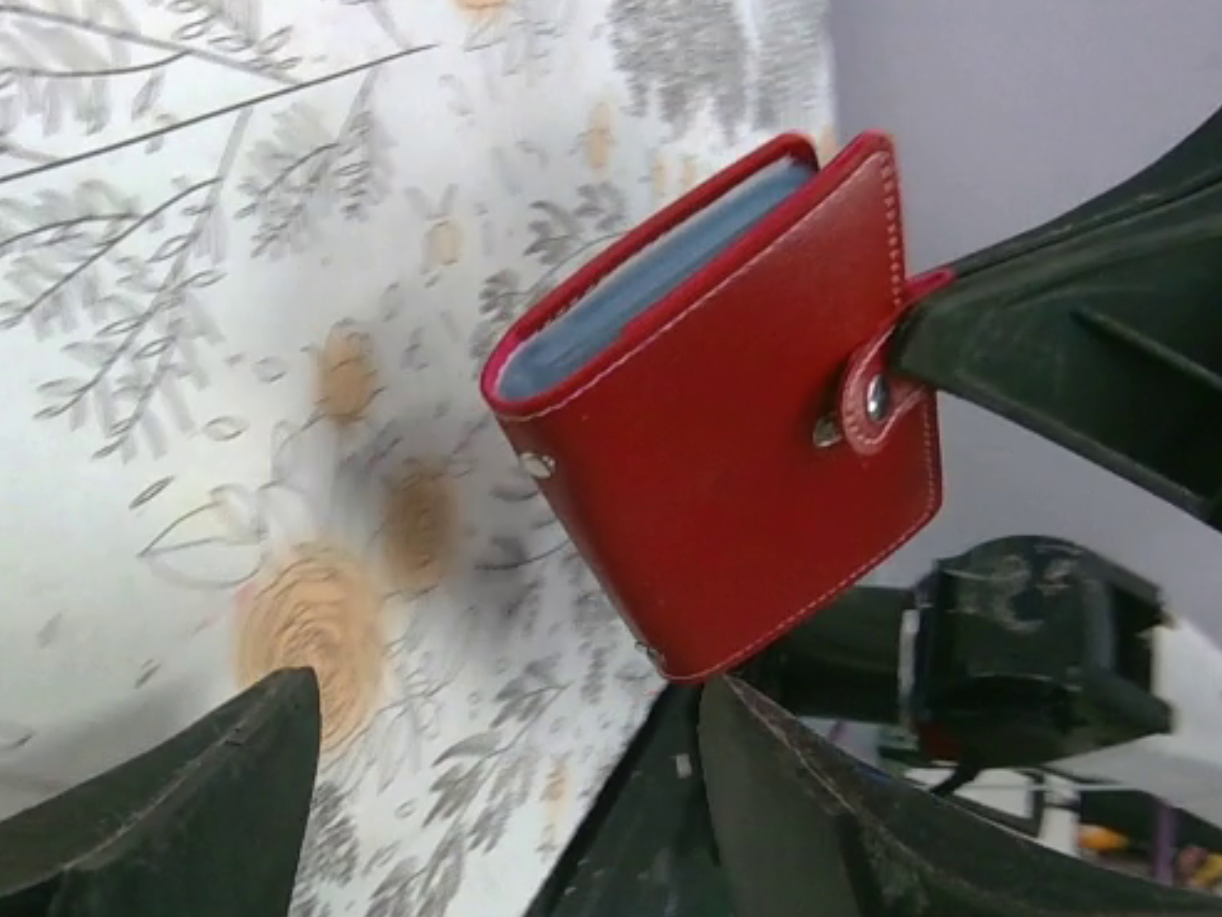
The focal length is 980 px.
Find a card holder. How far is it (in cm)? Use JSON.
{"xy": [705, 415], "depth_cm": 17.2}
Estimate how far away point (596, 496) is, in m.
0.172
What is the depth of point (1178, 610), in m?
0.638
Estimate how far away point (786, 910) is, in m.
0.103
